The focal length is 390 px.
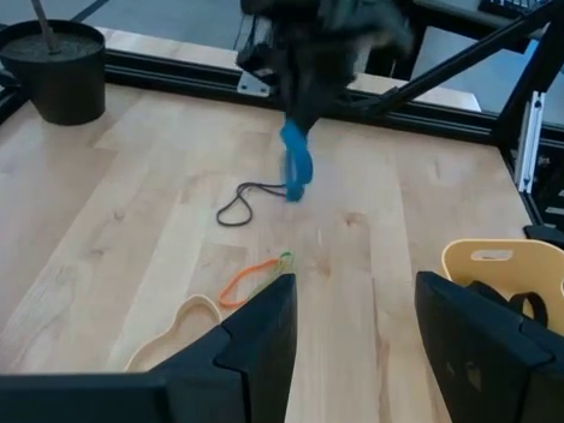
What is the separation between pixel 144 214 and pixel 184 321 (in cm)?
14.5

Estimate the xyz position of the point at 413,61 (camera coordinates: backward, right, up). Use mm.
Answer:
(-1066, 369, 421)

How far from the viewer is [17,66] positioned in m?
0.472

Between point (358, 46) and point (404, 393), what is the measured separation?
0.986 feet

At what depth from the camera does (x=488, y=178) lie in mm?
563

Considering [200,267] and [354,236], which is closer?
[200,267]

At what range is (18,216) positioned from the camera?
43.5 centimetres

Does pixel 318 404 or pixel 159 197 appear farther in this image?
pixel 159 197

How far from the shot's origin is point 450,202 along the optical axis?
0.517 m

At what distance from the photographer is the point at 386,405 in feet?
1.074

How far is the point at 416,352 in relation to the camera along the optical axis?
1.189 feet

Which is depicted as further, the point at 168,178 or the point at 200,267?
the point at 168,178

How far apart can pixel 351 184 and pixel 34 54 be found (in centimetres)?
41.9

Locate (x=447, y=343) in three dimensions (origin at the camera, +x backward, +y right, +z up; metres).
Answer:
(-0.081, 0.036, -0.029)

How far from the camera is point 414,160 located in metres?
0.576

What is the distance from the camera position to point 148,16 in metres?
2.801

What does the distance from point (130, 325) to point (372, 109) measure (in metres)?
0.464

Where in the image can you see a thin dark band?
[245,206]
